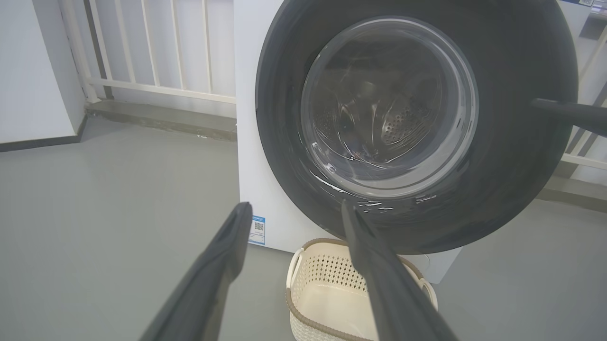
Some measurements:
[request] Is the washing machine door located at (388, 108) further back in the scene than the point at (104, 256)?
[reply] No.
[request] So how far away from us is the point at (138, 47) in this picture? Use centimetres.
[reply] 119 centimetres.
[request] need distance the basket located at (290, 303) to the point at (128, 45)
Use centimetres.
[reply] 150 centimetres.
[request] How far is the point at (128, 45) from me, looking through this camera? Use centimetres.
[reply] 119 centimetres.
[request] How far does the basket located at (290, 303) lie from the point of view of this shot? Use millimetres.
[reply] 409 millimetres.
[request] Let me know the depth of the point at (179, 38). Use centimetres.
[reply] 112 centimetres.
